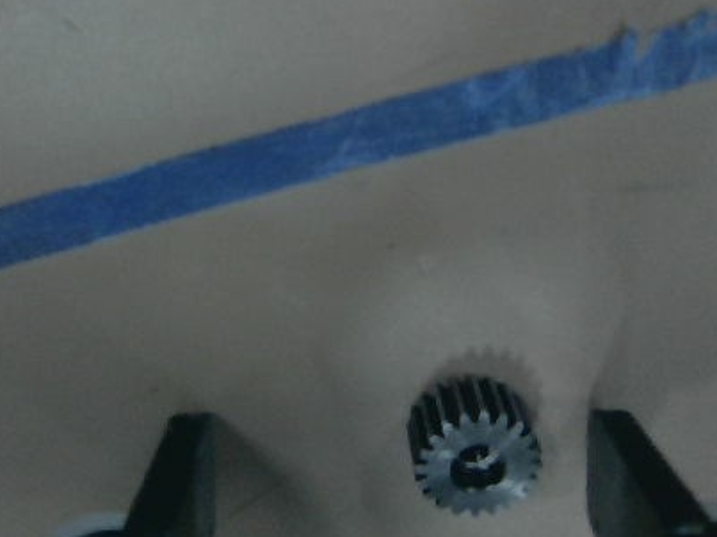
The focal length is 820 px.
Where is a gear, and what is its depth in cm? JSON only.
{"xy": [477, 459], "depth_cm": 14.4}
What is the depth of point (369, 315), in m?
0.142
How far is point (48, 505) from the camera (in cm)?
15.3
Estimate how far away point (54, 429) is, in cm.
14.7
